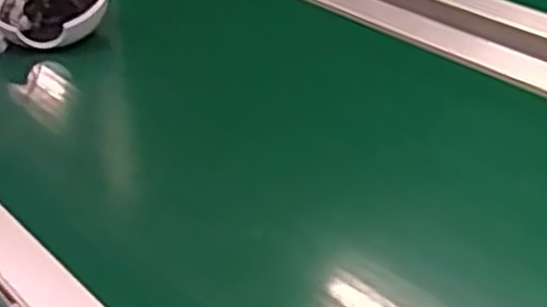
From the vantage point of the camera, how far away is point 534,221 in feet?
4.202

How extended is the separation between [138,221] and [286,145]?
0.254 metres

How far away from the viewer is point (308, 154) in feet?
3.921

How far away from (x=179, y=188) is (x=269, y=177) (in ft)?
0.451

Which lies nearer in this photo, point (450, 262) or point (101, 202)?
point (101, 202)

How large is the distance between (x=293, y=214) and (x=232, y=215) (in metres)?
0.096

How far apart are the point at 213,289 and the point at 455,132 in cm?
44.2

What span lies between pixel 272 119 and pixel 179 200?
18.0 centimetres

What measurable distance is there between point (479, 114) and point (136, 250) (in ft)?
1.899

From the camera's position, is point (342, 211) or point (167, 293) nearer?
point (167, 293)

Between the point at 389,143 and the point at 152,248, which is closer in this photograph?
the point at 152,248

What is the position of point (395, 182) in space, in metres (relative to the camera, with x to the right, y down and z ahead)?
(0.175, 0.042, 1.246)

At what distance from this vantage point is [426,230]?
1243 mm

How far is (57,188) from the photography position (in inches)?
36.37

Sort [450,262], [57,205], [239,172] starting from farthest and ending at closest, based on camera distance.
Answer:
[450,262], [239,172], [57,205]

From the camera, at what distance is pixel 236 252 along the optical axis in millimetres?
1088

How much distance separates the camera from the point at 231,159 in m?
1.119

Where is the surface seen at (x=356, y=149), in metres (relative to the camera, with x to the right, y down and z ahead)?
(0.117, -0.005, 1.231)

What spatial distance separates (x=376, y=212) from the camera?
123.0 centimetres

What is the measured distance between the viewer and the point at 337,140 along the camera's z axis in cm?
121.1

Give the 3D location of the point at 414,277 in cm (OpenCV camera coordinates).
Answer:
(20.1, 17.8, 124.2)

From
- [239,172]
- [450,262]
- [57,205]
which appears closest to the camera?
[57,205]

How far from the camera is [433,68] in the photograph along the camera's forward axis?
4.150 ft
